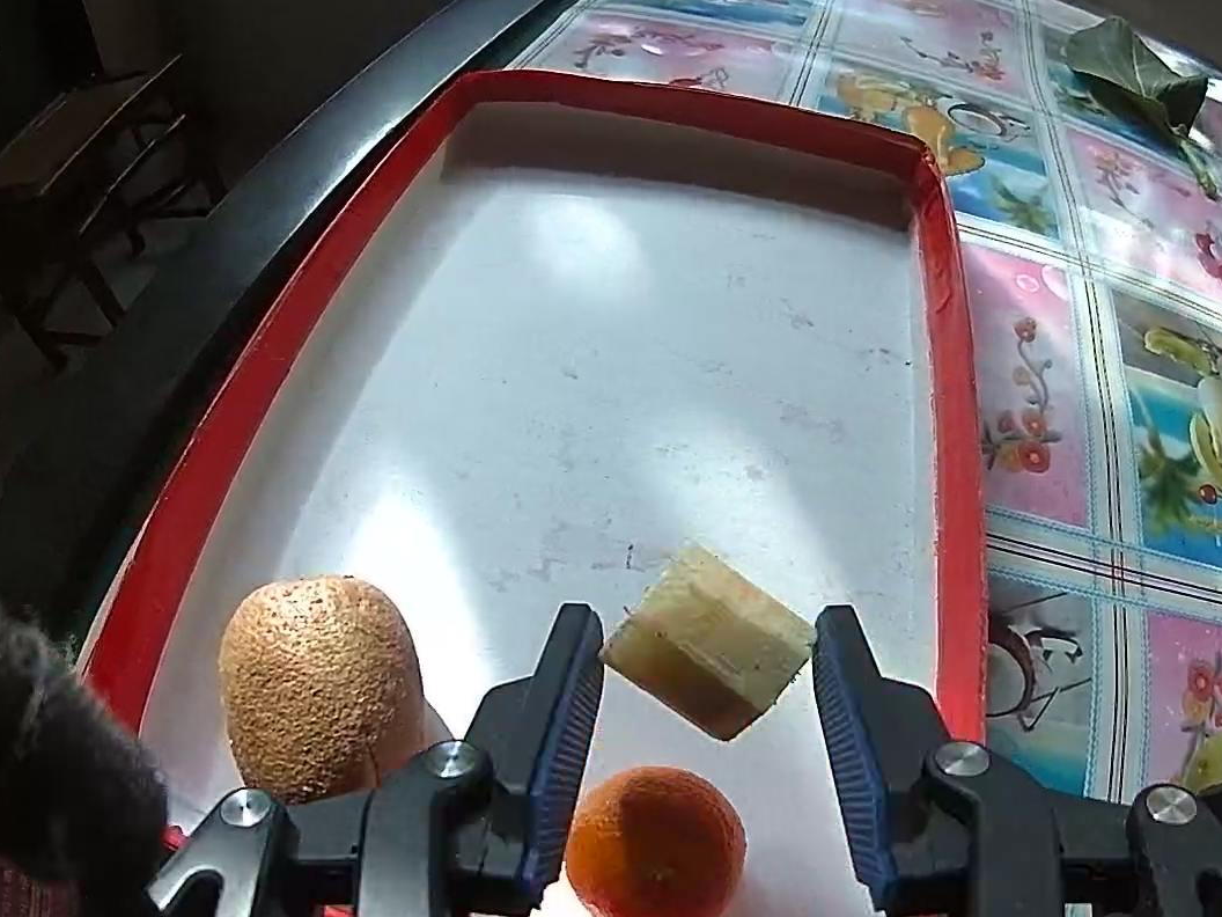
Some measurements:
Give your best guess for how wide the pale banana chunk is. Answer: 1.0 inches
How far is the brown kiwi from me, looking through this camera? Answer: 4.7 inches from the camera.
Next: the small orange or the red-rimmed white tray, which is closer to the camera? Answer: Closer: the small orange
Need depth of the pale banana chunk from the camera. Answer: Around 4.2 inches.
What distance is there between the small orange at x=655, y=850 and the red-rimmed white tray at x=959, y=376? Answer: Straight line: 6.0 inches.
